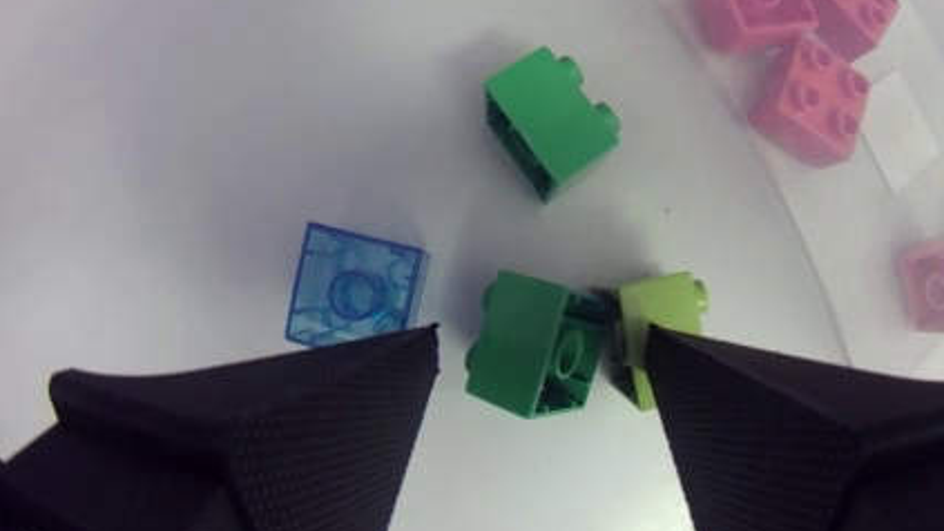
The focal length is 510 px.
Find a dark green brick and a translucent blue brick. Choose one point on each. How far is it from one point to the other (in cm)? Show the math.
Dark green brick: at (552, 121), depth ≈ 12.1 cm
Translucent blue brick: at (355, 286), depth ≈ 12.1 cm
Offset in the image plane ≈ 6.4 cm
Depth offset = 12.1 - 12.1 = 0.0 cm
Total distance = sqrt(offset in the image plane^2 + depth offset^2) = sqrt(6.4^2 + 0.0^2) = 6.4 cm
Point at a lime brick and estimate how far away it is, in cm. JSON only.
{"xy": [663, 309], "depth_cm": 11.7}
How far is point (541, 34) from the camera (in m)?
0.158
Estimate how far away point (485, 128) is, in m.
0.151
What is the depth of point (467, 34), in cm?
15.5
